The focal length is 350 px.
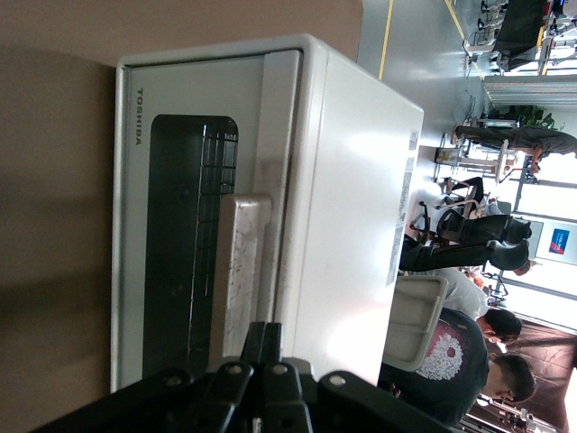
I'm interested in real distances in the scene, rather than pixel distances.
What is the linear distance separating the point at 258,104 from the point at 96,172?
7.18 inches

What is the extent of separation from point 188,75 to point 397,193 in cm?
19.3

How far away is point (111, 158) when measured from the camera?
11.85 inches

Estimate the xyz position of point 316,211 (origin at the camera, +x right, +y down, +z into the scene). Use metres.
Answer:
(0.014, -0.003, 0.195)

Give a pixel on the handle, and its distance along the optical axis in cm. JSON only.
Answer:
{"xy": [240, 271], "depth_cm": 17.9}

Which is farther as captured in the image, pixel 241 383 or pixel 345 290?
pixel 345 290

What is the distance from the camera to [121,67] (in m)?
0.26

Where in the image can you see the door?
(189,244)

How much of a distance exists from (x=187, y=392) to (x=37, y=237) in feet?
0.78

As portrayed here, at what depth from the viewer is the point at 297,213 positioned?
18.4 cm

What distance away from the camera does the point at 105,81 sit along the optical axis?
0.28 m

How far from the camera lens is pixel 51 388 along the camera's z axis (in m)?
0.30

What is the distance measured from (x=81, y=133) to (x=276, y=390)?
0.892 feet

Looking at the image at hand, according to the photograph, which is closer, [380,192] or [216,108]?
[216,108]

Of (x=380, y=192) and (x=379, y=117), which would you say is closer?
(x=379, y=117)

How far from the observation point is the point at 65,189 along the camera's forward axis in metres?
0.28

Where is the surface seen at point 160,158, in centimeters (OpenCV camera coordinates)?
(-10.1, -4.5, 26.5)

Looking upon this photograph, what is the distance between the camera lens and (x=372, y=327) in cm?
32.4

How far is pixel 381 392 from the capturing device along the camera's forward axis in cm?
9.7
